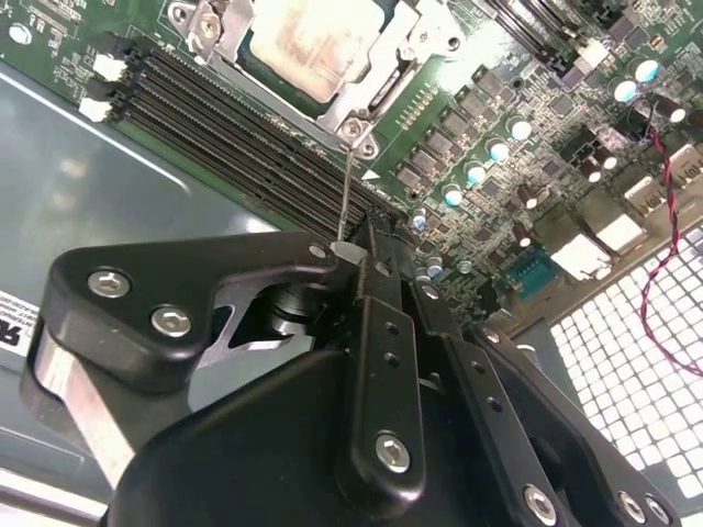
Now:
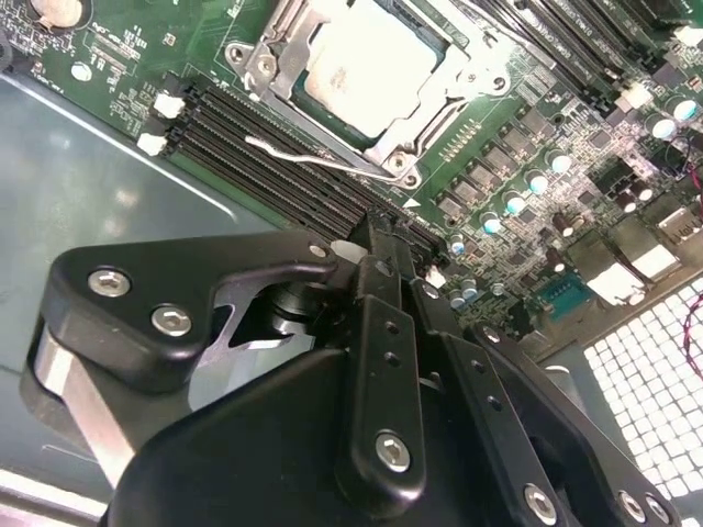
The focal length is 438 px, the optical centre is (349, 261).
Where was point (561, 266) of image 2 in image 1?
[527, 240]
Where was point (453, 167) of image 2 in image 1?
[411, 136]
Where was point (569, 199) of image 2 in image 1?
[533, 170]
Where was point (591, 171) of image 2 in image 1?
[555, 140]
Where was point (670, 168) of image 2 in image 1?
[633, 133]
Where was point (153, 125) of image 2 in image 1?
[94, 89]
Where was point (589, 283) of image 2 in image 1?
[554, 258]
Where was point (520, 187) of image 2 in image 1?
[481, 156]
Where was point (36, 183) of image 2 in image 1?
out of view
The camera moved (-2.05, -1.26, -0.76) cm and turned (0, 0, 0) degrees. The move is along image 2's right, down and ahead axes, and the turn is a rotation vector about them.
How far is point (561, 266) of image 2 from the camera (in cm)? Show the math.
In image 1: (527, 240)
Lens distortion: small
Corrected for the turn = (527, 240) rotated by (0, 0, 0) degrees = (527, 240)
Disparity in x = 527 - 561 = -34 px
Pixels from centre = 527 - 349 = 178 px
Depth = (focal length * move right - pixels from centre * move ahead) / disparity = (438 * (-2.05) - 178 * (-0.76)) / (-34) = (-897.9 - (-135.28)) / (-34) = -762.62 / (-34) = 22.4 cm
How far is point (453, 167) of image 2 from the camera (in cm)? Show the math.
In image 1: (411, 136)
Lens distortion: small
Corrected for the turn = (411, 136) rotated by (0, 0, 0) degrees = (411, 136)
Disparity in x = 411 - 453 = -42 px
Pixels from centre = 411 - 349 = 62 px
Depth = (focal length * move right - pixels from centre * move ahead) / disparity = (438 * (-2.05) - 62 * (-0.76)) / (-42) = (-897.9 - (-47.12)) / (-42) = -850.78 / (-42) = 20.3 cm
